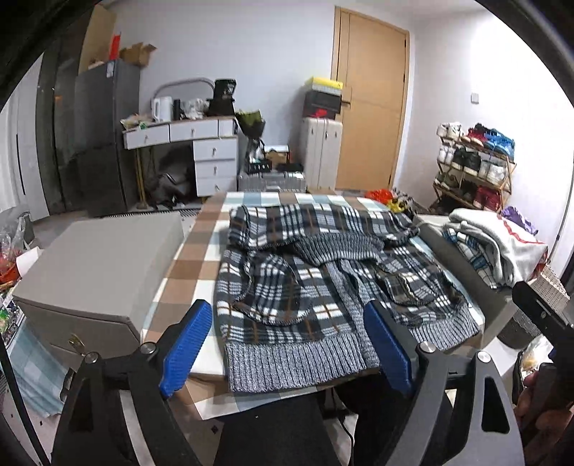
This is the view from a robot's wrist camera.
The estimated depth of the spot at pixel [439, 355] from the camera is 0.2 ft.
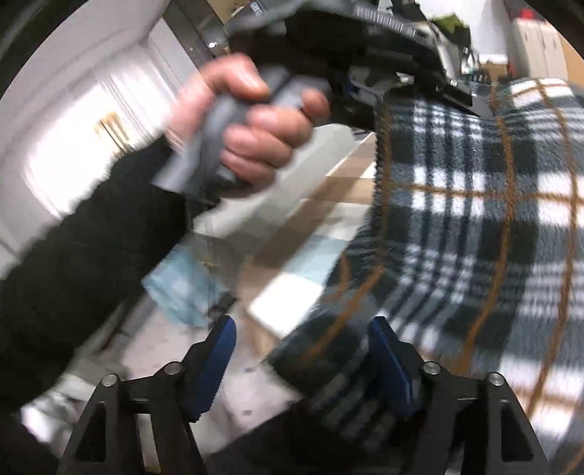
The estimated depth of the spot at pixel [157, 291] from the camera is 2.4 ft.
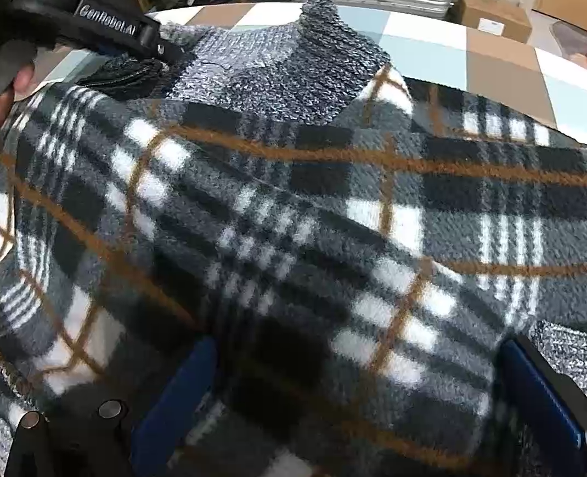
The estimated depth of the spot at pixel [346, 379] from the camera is 0.3 ft.
